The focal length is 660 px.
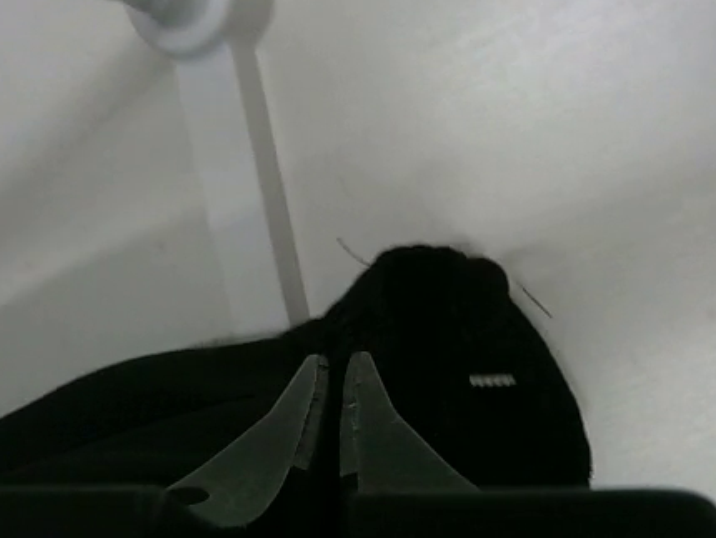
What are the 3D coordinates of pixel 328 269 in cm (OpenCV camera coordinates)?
(-1.3, 0.0, 29.3)

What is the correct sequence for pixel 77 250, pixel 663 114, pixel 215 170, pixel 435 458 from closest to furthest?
pixel 435 458
pixel 663 114
pixel 215 170
pixel 77 250

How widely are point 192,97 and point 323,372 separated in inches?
7.31

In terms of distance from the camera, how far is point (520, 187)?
0.261 m

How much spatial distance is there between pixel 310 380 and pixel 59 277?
262mm

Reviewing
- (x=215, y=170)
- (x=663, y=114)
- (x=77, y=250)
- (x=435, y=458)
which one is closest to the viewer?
(x=435, y=458)

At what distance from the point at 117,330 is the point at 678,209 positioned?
266 millimetres

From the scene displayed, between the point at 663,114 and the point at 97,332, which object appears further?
the point at 97,332

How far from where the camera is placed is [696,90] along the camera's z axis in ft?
0.771

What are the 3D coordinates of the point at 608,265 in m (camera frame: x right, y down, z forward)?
(0.098, -0.001, 0.256)

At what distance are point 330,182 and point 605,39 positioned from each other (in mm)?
121

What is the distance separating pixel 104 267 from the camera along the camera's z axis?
33.1 cm

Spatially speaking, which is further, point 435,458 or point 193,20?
point 193,20

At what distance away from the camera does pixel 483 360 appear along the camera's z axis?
263 millimetres

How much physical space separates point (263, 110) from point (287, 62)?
2.3 cm

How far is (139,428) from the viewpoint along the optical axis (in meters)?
0.276

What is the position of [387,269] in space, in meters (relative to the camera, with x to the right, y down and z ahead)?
(0.012, 0.000, 0.273)

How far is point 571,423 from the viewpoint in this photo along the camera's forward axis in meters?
0.266

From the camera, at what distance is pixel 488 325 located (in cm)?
26.4

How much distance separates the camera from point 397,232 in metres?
0.280

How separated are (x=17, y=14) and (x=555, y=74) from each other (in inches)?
9.92

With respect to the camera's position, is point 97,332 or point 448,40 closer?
point 448,40

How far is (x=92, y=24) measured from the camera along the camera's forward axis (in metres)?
0.305
